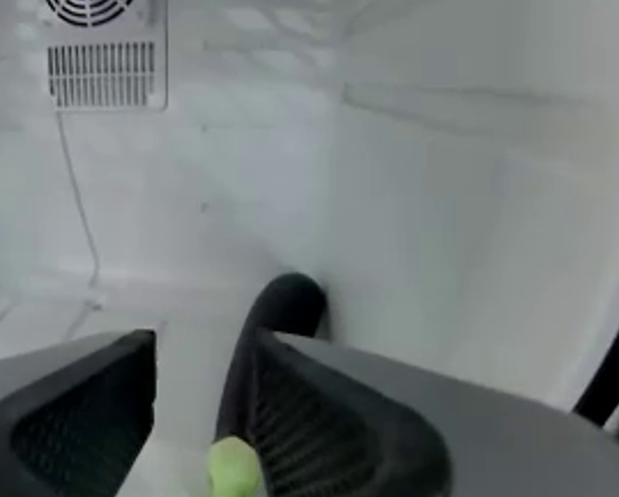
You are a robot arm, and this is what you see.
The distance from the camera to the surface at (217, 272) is 10.9 inches.
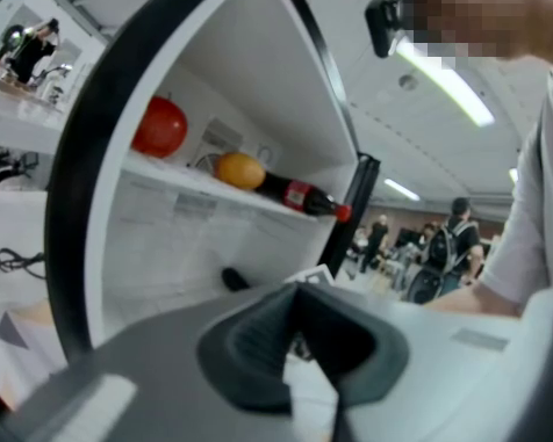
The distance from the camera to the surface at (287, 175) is 16.9 inches.
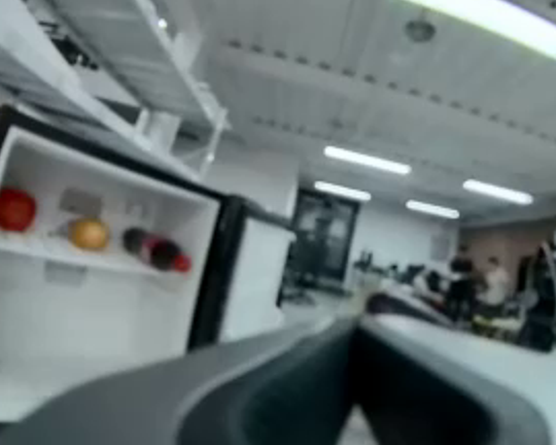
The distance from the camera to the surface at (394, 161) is 160.2 inches.
